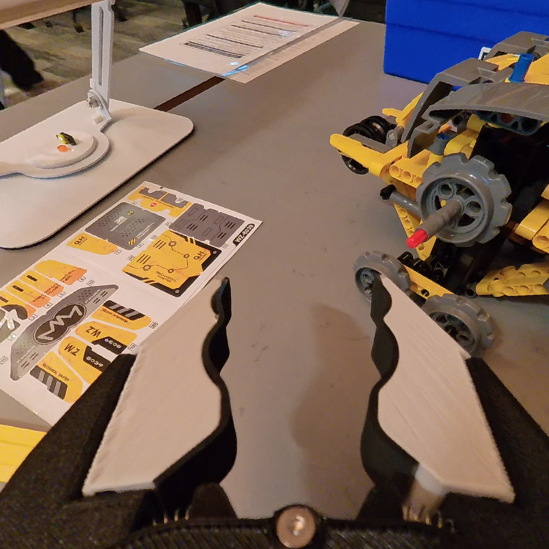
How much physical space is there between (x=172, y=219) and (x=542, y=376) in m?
0.282

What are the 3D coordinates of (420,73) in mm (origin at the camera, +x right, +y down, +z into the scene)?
(179, -240, 426)

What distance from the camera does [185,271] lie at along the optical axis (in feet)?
0.824

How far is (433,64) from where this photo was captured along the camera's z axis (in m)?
0.410

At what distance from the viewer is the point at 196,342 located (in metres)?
0.097

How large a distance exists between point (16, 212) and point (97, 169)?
0.254 ft

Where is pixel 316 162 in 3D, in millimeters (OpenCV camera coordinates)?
(42, -103, 333)

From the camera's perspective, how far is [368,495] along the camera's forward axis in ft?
0.459

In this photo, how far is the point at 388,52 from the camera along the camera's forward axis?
0.438 m

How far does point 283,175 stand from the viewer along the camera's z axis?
0.324m

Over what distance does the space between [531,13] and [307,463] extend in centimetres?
43.6

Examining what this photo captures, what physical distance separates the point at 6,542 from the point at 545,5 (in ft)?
1.578

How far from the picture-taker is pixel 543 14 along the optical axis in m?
0.319

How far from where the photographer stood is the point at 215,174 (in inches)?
13.08

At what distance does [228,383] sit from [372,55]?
20.00 inches

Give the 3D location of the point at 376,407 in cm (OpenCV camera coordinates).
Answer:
(2.3, 3.1, 7.2)

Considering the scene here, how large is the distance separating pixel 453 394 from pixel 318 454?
0.345 ft

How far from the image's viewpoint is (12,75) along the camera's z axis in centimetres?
251.7
